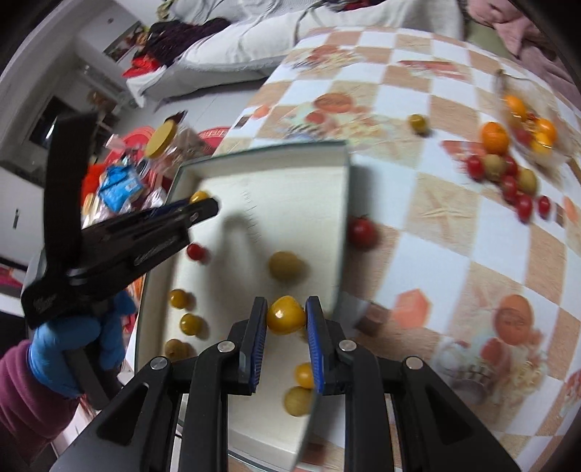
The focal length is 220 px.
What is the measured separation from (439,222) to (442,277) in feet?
0.15

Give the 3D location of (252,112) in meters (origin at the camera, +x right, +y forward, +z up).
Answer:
(-0.048, 0.282, 0.198)

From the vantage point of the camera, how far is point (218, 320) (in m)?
0.20

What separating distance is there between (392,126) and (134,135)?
1181 millimetres

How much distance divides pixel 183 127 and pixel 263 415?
0.58 m

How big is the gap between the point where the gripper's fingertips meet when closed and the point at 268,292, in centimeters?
6.5

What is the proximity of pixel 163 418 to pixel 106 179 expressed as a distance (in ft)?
2.31

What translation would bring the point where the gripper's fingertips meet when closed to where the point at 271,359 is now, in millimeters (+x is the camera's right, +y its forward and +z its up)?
(-13, 45, -60)

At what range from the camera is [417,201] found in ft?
0.54

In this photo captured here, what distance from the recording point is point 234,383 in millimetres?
65

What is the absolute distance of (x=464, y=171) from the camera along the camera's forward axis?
0.490 feet

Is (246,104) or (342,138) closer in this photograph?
(342,138)

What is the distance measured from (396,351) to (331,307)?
0.216 ft

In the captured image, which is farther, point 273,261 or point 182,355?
point 182,355

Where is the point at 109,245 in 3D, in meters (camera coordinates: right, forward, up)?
(-0.090, 0.089, 0.001)

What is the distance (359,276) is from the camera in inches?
6.70

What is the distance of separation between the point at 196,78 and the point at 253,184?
1.57 metres

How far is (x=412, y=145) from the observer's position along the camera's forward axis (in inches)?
6.99

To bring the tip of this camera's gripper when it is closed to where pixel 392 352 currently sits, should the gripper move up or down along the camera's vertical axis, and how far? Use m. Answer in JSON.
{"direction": "down", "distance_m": 0.044}

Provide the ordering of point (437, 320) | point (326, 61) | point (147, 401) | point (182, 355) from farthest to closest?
point (326, 61) → point (182, 355) → point (437, 320) → point (147, 401)

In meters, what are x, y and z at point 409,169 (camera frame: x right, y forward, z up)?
(0.114, 0.174, 0.072)

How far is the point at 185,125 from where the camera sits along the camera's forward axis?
45.8 centimetres

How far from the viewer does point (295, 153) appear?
20.0 cm

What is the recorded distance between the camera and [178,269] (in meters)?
0.24

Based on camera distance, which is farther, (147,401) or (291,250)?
(291,250)

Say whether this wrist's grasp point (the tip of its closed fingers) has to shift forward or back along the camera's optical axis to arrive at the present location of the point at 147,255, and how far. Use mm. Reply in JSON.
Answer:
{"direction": "back", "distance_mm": 25}

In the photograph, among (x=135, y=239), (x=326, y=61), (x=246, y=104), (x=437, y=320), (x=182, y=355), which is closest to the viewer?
(x=135, y=239)
